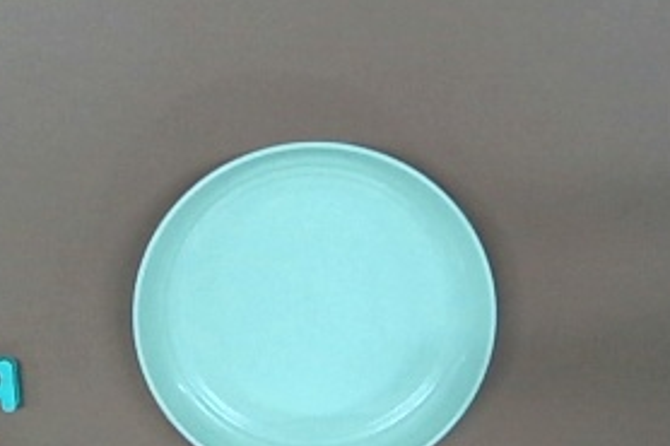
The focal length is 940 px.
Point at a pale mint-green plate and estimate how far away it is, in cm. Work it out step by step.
Pixel: (314, 290)
Opposite edges: (133, 315), (495, 315)
Apparent span = 495 - 133 = 362 px
Physical span ≈ 19.8 cm
Distance = focal length · physical span / apparent span = 940 · 19.8 / 362 = 51.4 cm
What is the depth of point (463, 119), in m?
0.503
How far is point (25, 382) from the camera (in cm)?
54.4
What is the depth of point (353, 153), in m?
0.487
